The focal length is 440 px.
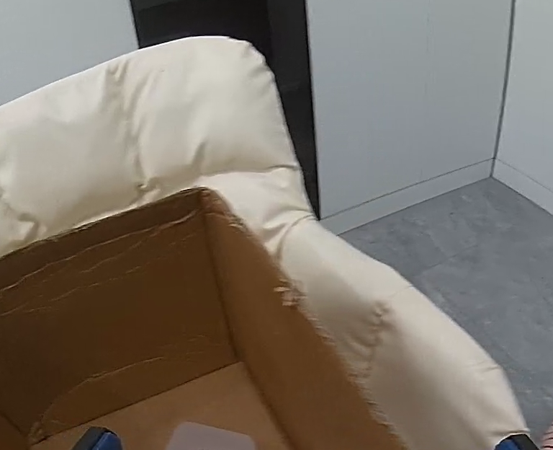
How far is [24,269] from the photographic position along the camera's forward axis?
12.20 inches

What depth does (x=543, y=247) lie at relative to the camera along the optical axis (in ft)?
3.850

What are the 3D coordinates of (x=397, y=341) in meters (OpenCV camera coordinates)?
(0.101, 0.095, 0.351)

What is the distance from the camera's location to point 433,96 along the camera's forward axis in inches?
47.86

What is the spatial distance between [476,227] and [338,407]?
122.0cm

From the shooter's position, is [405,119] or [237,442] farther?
[405,119]

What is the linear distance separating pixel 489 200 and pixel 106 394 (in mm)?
1369

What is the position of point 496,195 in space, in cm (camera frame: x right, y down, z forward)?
(76.2, -12.9, 142.1)

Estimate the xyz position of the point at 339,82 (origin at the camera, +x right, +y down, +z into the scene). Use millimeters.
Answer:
(150, -358, 1060)

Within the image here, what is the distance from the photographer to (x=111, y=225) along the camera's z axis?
0.327 m

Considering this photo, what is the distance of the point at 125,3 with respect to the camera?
29.50 inches

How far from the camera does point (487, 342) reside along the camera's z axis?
3.044 ft

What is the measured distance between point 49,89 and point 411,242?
3.459 ft

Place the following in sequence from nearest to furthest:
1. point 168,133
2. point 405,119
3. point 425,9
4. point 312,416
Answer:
1. point 312,416
2. point 168,133
3. point 425,9
4. point 405,119

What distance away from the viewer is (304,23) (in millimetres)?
939

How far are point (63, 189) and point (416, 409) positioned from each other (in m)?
0.427

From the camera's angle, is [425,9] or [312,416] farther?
[425,9]

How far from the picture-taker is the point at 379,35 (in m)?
1.036

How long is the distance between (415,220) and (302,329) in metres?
1.186

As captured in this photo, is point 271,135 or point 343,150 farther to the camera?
point 343,150

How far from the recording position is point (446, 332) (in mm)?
326

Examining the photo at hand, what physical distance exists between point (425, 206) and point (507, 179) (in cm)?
37.2

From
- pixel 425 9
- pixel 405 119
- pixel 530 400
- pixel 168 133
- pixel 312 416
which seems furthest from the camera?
pixel 405 119
